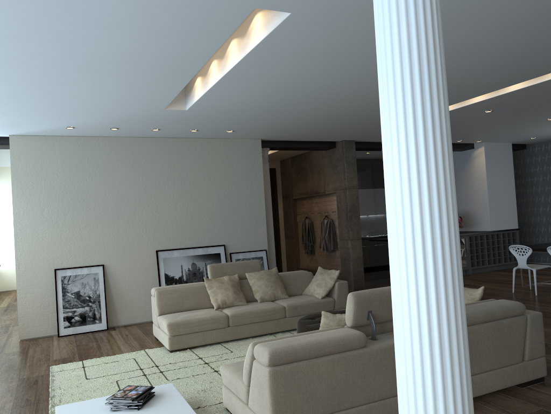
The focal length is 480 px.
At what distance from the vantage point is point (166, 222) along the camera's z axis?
7895mm

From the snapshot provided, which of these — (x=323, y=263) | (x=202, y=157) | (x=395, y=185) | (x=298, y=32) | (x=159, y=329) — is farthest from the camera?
(x=323, y=263)

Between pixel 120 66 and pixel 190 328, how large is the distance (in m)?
3.09

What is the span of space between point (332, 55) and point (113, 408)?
3483 millimetres

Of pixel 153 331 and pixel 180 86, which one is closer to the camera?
pixel 180 86

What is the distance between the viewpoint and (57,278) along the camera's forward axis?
7.12 meters

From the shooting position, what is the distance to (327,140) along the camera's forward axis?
9.42 metres

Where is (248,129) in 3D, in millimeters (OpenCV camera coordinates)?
(-430, -1255, 7703)

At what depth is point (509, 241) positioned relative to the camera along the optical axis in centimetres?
1147

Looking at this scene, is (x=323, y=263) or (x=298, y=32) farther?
(x=323, y=263)

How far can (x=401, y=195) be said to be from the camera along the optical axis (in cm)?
112

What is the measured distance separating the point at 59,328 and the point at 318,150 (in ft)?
19.0

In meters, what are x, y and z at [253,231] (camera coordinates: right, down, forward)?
(-0.39, 0.44, 8.54)

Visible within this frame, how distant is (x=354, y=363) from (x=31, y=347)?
5.06m

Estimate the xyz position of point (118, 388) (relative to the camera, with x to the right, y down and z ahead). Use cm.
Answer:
(-148, 171, 450)

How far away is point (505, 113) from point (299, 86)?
4193 millimetres

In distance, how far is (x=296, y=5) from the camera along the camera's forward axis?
334 centimetres

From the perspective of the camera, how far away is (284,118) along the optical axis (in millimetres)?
7054

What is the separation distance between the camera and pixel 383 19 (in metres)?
1.15

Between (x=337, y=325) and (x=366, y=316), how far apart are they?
0.24 m

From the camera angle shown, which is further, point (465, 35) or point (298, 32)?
point (465, 35)

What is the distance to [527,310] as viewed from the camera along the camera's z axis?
4.12 metres

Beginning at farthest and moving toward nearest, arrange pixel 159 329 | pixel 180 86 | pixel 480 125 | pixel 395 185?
pixel 480 125, pixel 159 329, pixel 180 86, pixel 395 185
